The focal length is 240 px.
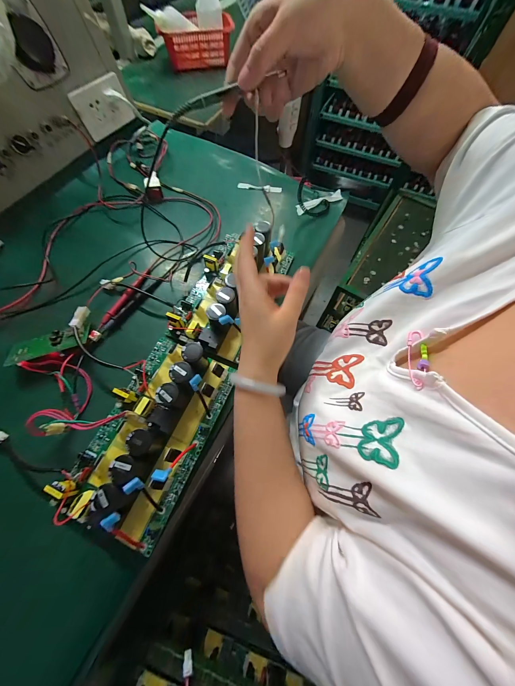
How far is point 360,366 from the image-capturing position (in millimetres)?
245

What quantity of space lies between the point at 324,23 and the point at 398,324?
287mm

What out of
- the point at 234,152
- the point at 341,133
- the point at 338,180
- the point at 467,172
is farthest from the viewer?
the point at 338,180

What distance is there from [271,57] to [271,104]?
0.115ft

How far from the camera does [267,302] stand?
0.802 feet

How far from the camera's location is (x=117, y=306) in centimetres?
39.0

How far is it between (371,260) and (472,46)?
486 mm

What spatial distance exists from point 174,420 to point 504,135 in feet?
1.622

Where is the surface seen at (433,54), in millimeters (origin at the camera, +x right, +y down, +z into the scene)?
(189, -309, 255)

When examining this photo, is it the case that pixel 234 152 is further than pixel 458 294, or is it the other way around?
pixel 234 152

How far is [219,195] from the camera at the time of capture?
1.705ft

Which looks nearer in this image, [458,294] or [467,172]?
[458,294]

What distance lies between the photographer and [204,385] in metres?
0.328

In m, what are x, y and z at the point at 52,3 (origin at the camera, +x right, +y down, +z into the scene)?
(-0.325, -0.538, 0.378)

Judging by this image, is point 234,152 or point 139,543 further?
point 234,152

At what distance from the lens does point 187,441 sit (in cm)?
32.2

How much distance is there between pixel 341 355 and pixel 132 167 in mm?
597

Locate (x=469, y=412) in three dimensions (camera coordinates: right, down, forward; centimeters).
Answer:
(13.1, 4.3, 14.8)

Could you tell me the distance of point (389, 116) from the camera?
0.288 metres

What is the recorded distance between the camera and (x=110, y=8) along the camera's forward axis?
25.30 inches

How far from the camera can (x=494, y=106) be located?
272 mm

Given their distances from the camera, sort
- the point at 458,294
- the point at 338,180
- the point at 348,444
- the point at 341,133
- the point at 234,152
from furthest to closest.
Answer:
the point at 338,180, the point at 341,133, the point at 234,152, the point at 458,294, the point at 348,444

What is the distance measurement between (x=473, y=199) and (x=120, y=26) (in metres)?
1.049
